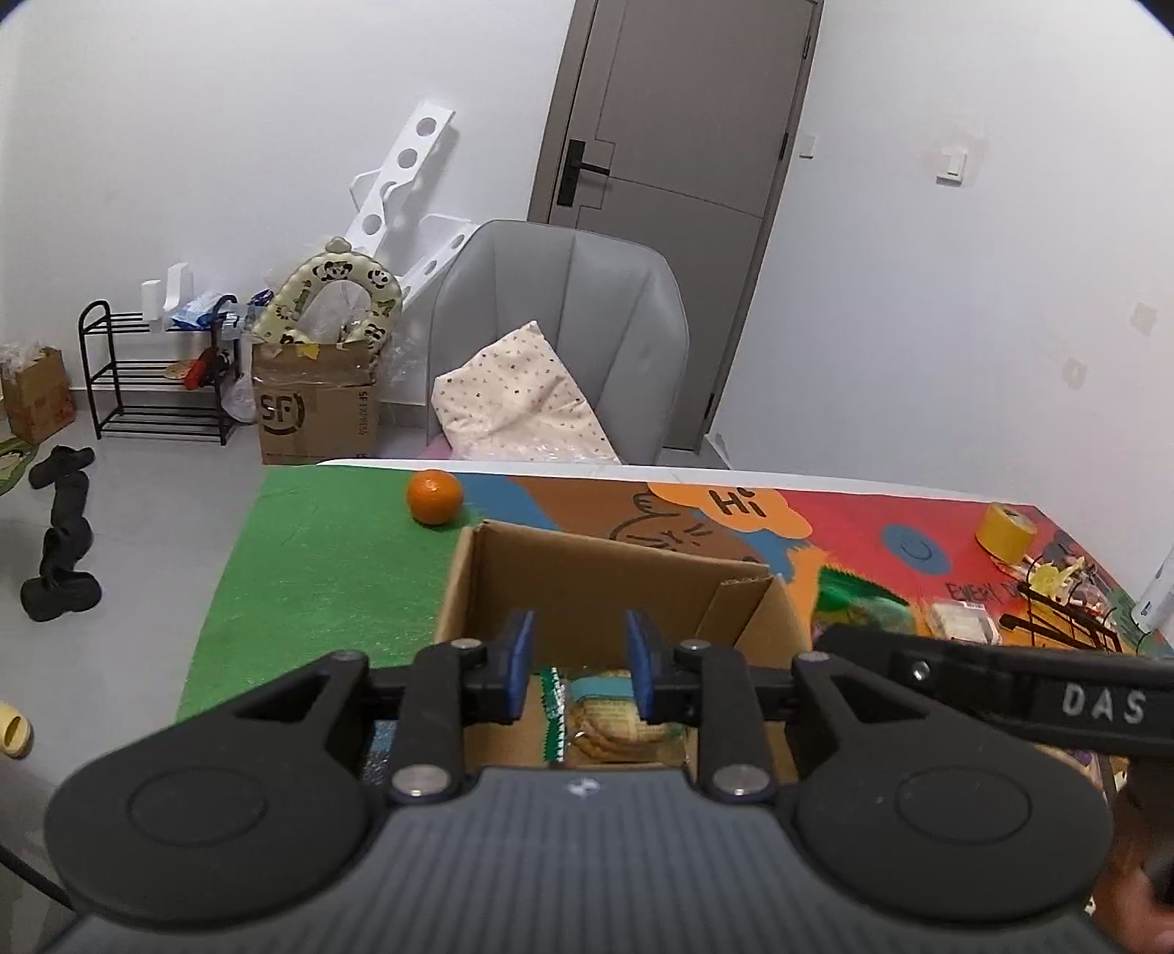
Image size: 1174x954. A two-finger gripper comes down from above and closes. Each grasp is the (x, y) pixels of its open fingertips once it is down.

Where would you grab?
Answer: [[400, 489], [470, 531]]

